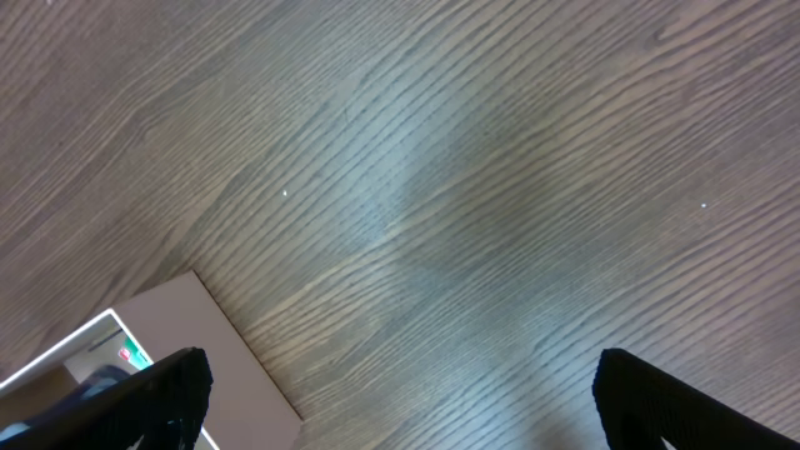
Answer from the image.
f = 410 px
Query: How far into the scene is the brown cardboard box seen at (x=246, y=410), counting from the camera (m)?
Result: 0.349 metres
